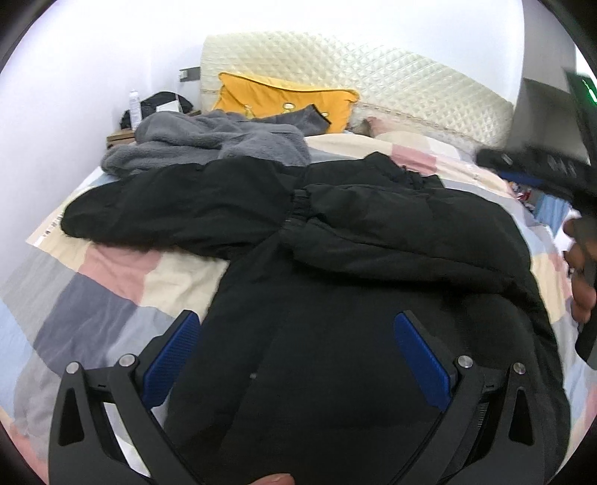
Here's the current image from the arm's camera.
**What is the distance between point column 325, row 98 and point column 253, row 74, measured point to point, in centimeters? No need to be exact. Number only.**
36

**camera to point column 325, row 98 distance pls
(in centimeters) No need to be exact. Number only.**
80

**If you measured straight from point column 380, row 357 to point column 148, row 187 with a ruler, what would you get, in centimeters? No need to be exact. Number only.**
39

**I want to know how far point column 313, row 150 is from point column 233, row 78. (in centimeters) No need to be exact. Number only.**
62

**What's the depth of point column 233, row 78 in this frame, in centimeters? No need to be exact. Number only.**
80

**How far is point column 353, row 381 from me, looking through this camera, in centimeters? No need to be exact. Number only.**
15

**Determine whether point column 148, row 187 is located at a distance greater than 54 cm from the camera. Return a boolean.**
false

